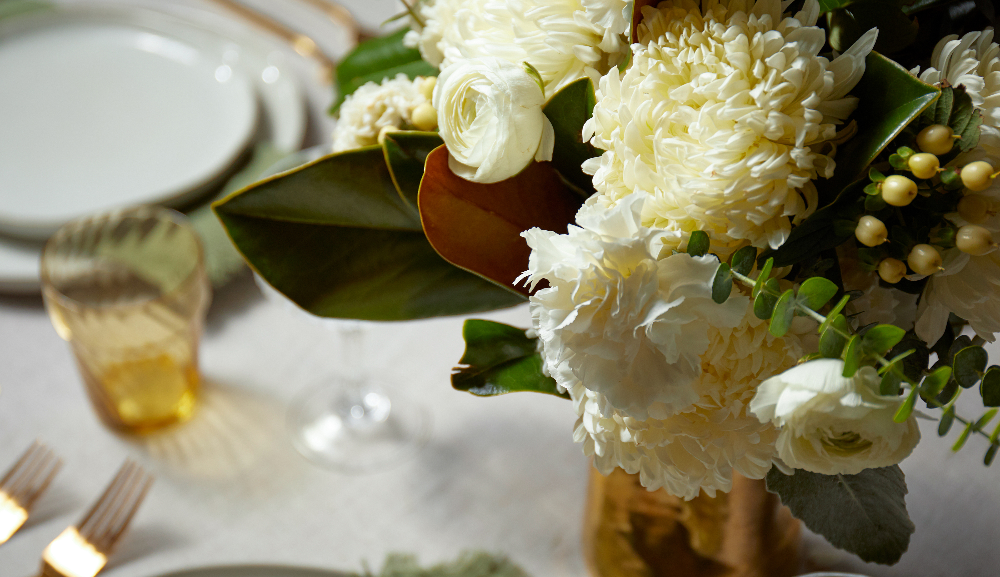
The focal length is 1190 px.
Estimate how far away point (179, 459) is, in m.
0.56
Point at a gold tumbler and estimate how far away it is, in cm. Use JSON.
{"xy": [131, 311], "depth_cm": 54.8}
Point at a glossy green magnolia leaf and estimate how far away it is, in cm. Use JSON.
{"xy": [348, 245], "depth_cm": 42.3}
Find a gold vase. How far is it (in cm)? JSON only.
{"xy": [687, 532], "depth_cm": 46.6}
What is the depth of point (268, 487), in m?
0.55
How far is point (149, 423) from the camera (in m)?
0.57
